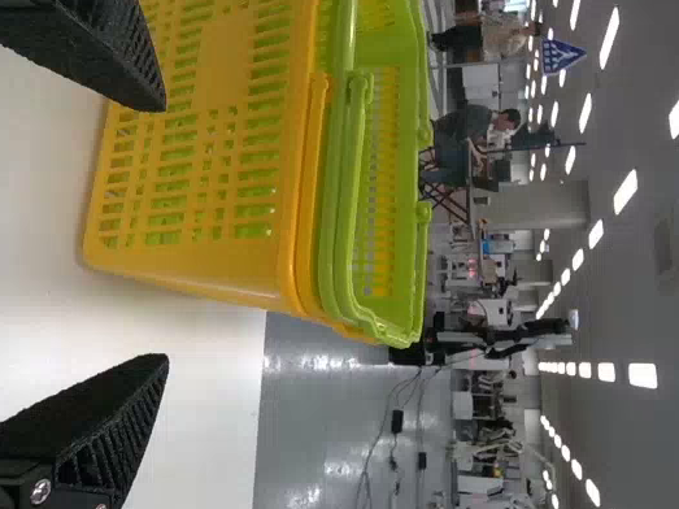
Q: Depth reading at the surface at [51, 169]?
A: 354 mm
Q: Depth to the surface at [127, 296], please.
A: 428 mm
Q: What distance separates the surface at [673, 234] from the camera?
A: 4798 mm
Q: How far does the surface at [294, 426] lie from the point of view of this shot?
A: 2551 mm
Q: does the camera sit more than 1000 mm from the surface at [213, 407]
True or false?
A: False
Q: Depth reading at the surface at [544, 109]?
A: 8358 mm
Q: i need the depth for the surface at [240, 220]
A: 310 mm
